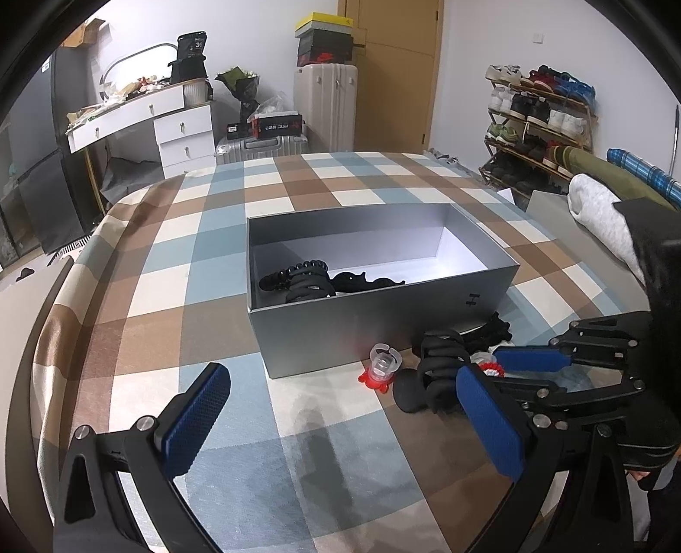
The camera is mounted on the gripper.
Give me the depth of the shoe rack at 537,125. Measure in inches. 36 inches
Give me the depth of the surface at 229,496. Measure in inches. 4 inches
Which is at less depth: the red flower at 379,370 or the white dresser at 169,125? The red flower
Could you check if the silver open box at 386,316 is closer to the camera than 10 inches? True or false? True
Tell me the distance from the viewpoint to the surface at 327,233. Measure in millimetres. 212 millimetres
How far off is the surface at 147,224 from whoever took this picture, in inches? 12 inches
